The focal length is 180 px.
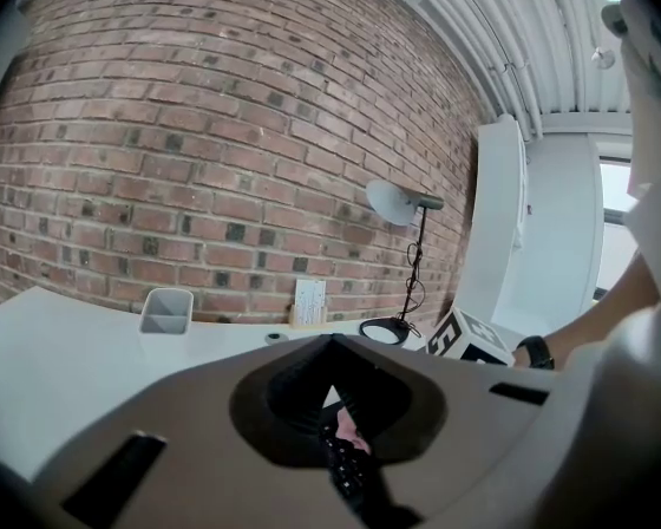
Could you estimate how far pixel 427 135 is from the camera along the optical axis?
24.57 inches

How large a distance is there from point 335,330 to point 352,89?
0.77 meters

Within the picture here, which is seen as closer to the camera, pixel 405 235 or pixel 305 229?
pixel 305 229

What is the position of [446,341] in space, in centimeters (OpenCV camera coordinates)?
(11.7, 8.1, 15.7)

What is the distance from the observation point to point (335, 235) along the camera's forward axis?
1.721ft

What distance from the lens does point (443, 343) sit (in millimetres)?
162

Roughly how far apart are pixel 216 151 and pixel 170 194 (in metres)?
0.14

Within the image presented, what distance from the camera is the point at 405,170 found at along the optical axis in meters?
0.60

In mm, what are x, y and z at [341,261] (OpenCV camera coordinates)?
(35, -9, 558)

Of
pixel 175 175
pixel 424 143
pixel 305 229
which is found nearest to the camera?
pixel 175 175

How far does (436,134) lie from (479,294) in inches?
34.48

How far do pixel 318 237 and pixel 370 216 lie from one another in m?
0.20

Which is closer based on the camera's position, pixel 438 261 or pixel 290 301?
pixel 290 301

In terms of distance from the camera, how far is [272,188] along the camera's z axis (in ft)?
1.32

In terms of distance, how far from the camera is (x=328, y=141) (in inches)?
17.04

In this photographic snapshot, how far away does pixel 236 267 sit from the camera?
41.0cm

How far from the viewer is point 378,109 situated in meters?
0.47

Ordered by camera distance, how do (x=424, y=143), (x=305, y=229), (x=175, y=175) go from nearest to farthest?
(x=175, y=175) → (x=305, y=229) → (x=424, y=143)

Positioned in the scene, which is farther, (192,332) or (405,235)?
(405,235)

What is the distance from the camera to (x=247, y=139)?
338 millimetres

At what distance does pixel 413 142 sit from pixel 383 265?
523 millimetres

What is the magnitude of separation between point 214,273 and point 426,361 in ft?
1.48

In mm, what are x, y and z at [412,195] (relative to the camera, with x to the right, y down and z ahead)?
(227, -188, 442)
